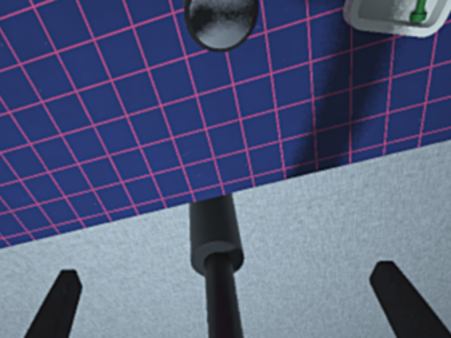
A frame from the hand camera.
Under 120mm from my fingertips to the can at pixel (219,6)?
no
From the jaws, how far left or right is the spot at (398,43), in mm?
219 right
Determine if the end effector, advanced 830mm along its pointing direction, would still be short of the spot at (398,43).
no
